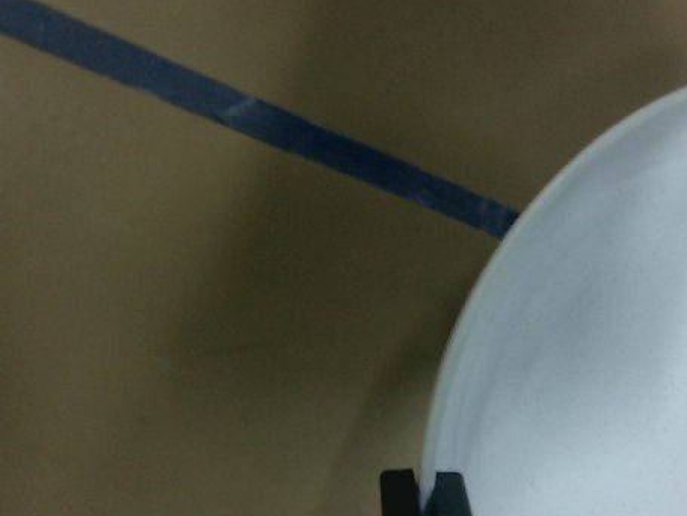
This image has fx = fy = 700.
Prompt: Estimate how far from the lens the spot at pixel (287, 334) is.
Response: 0.194 metres

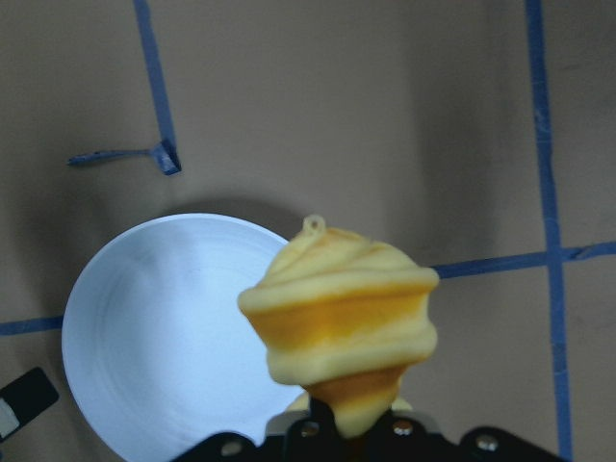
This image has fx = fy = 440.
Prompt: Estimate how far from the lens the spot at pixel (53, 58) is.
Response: 0.292 metres

